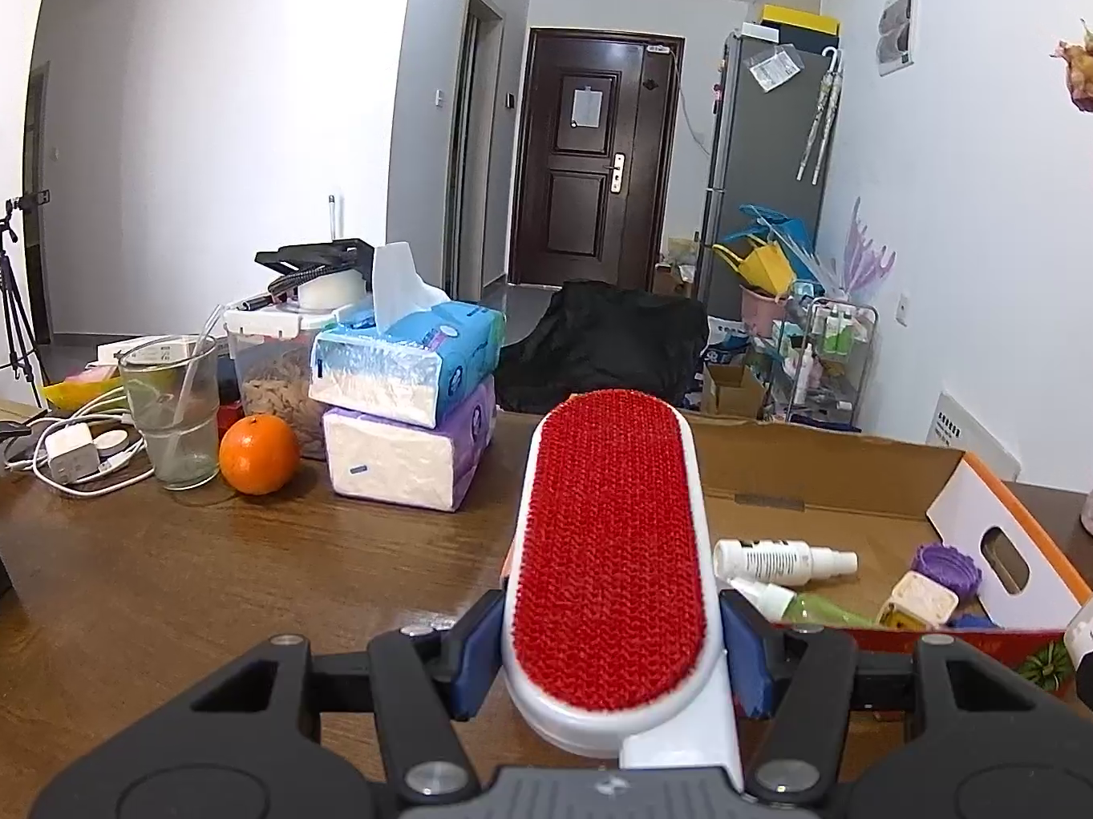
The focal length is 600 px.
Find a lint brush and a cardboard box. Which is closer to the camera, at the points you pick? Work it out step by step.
Lint brush: at (610, 539), depth: about 14.7 cm
Cardboard box: at (827, 483), depth: about 46.3 cm
Depths: 14.7 < 46.3
Closer: lint brush
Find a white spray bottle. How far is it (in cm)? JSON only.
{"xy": [783, 561], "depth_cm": 36.0}
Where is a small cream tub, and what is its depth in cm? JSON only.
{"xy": [916, 603], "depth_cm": 31.5}
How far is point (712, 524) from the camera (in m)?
0.44
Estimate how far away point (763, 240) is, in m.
2.55
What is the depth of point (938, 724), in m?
0.07
